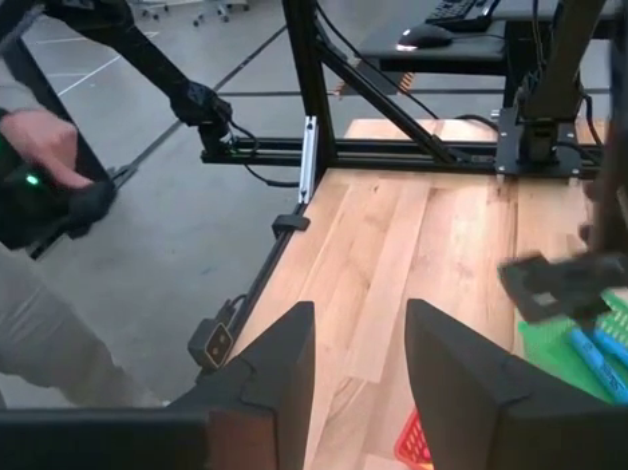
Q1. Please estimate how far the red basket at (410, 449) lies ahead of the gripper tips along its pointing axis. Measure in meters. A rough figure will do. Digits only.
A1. 0.21

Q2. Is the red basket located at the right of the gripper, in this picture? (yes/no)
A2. Yes.

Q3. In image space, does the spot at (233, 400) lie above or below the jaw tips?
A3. Below.

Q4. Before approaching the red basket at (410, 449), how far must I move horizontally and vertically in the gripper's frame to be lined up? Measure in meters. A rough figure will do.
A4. right 0.07, down 0.26

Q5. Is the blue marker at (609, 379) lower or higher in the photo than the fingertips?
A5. Lower.

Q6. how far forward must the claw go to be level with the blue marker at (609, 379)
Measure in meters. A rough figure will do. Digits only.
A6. 0.26

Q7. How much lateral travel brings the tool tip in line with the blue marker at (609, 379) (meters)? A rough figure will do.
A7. right 0.28

